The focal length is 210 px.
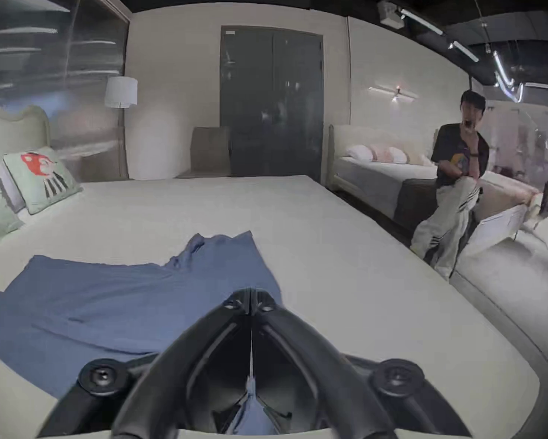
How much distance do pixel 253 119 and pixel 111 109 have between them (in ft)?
6.168

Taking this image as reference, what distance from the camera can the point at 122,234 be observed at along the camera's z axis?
51.8 cm

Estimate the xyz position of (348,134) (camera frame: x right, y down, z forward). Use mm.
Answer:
(1048, -1145, 2637)

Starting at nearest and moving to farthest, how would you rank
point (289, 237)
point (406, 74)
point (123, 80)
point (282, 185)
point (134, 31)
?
1. point (289, 237)
2. point (282, 185)
3. point (123, 80)
4. point (134, 31)
5. point (406, 74)

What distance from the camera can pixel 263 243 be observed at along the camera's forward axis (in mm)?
543

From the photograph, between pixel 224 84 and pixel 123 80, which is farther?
pixel 224 84

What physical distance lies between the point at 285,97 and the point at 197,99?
46.44 inches

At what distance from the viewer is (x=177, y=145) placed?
246.0 centimetres

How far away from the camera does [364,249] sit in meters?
0.532

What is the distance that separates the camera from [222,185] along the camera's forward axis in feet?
3.516

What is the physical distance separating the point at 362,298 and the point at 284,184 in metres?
0.842

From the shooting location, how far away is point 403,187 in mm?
1524

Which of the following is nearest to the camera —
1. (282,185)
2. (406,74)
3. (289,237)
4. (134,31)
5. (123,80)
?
(289,237)

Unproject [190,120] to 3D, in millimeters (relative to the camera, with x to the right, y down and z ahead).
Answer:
(-1078, -1271, 2374)

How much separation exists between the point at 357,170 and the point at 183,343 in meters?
2.471

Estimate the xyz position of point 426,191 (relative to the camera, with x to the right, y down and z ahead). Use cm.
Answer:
(112.8, -17.2, 129.2)

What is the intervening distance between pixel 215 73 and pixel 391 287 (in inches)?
113.10

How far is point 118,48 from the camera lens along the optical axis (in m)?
1.590

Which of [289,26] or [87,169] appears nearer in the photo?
[87,169]

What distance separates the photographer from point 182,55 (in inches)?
78.57

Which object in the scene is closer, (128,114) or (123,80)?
(123,80)

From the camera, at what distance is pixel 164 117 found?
2.277 m

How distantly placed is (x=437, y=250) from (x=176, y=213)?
57.80 inches
